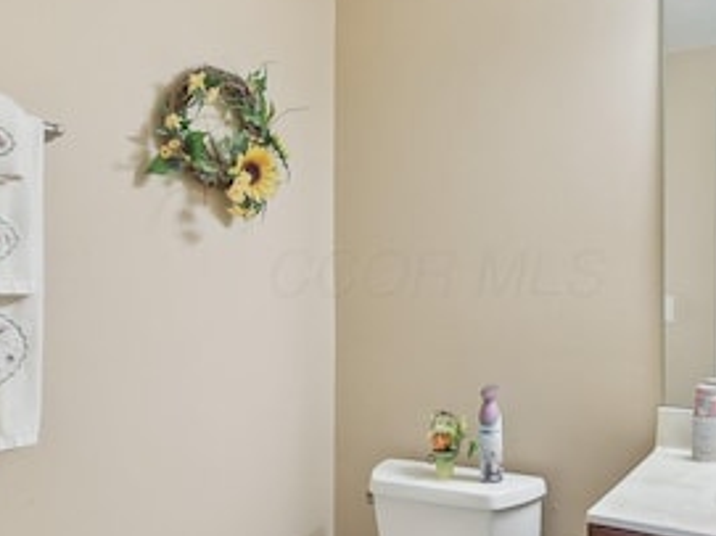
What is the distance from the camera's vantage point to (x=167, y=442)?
174 cm

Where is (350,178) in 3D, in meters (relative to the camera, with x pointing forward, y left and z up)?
(2.21, 0.01, 0.29)

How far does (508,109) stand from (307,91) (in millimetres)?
644

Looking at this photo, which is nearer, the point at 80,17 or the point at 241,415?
the point at 80,17

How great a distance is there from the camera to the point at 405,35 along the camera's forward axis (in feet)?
6.90

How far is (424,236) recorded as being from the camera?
2.05 metres

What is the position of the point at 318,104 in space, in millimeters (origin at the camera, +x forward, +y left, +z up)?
(2199, 109, 521)

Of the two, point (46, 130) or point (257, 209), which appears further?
point (257, 209)

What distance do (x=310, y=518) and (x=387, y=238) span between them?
905 millimetres

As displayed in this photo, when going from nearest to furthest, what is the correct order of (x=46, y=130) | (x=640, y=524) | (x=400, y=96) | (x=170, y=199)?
(x=640, y=524) < (x=46, y=130) < (x=170, y=199) < (x=400, y=96)

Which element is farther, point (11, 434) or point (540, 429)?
point (540, 429)

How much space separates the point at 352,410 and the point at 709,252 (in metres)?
1.18

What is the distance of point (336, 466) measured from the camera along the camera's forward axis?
224 centimetres

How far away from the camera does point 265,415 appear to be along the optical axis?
2006 mm

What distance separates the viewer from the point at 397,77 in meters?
2.12

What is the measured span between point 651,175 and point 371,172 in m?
0.86

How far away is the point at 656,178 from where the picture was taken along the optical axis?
5.45 feet

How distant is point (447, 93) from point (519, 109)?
239 millimetres

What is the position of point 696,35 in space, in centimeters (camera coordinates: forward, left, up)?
(160, -85, 58)

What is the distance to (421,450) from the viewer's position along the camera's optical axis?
6.75ft

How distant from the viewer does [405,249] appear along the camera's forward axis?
2094mm

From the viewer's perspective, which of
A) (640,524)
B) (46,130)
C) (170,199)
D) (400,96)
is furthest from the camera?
(400,96)

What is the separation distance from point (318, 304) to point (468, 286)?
19.9 inches
